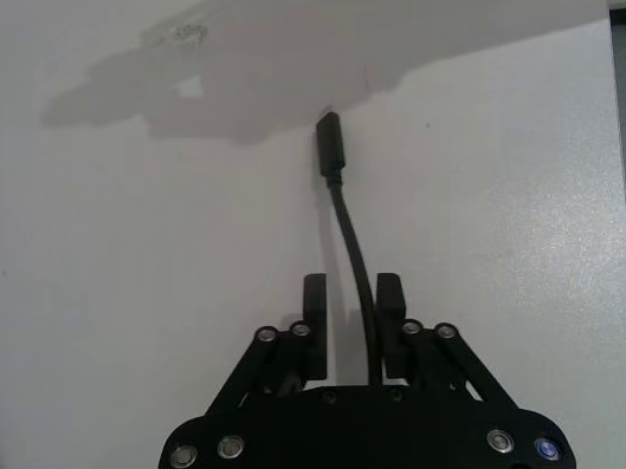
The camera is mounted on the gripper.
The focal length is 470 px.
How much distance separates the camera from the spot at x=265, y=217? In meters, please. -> Close to 0.210 m.
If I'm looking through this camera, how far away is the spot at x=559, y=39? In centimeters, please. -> The camera is 22.6 cm from the spot at x=559, y=39.
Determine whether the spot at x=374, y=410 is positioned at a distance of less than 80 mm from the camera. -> no
